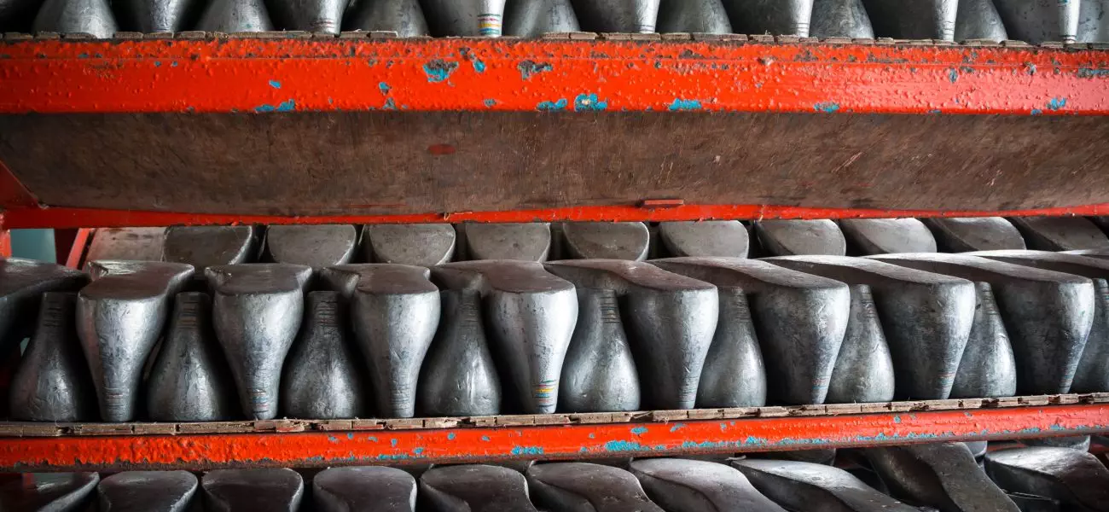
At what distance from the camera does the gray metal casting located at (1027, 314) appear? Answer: Looks like 796 millimeters.
